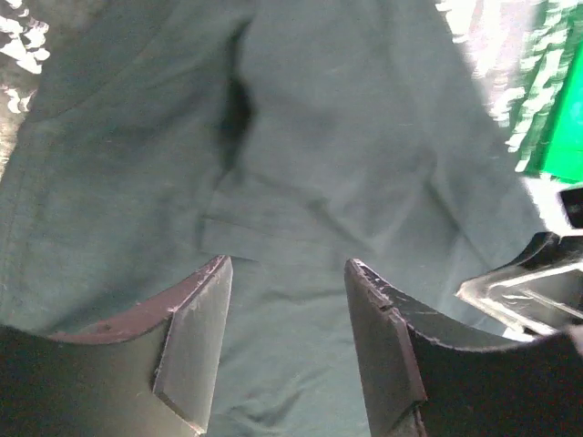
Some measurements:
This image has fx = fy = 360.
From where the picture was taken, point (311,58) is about 0.231 m away.
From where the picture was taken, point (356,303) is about 0.130 m away.
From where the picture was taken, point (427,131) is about 0.329 m away.
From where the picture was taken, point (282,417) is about 0.328 m away.
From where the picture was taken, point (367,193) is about 0.305 m away.
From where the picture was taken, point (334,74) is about 0.246 m away.
